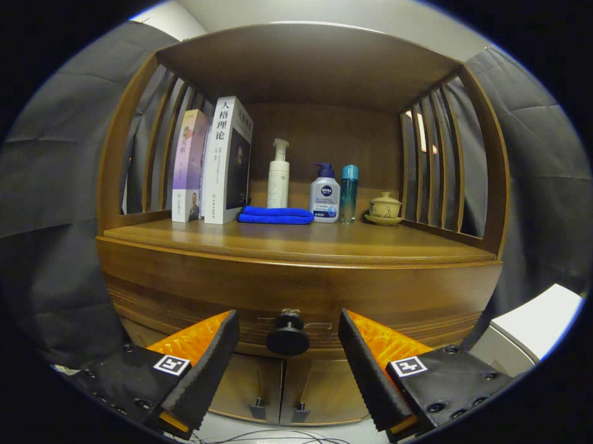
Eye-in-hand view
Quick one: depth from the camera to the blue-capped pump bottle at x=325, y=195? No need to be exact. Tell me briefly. I'd estimate 417 millimetres.
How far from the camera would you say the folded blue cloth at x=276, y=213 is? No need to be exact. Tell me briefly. Depth: 373 millimetres.
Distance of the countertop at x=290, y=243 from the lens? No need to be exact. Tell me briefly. The depth is 233 millimetres.
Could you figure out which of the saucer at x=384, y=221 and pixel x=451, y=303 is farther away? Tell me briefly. The saucer at x=384, y=221.
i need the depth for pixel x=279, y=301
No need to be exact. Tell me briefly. Roughly 182 millimetres.
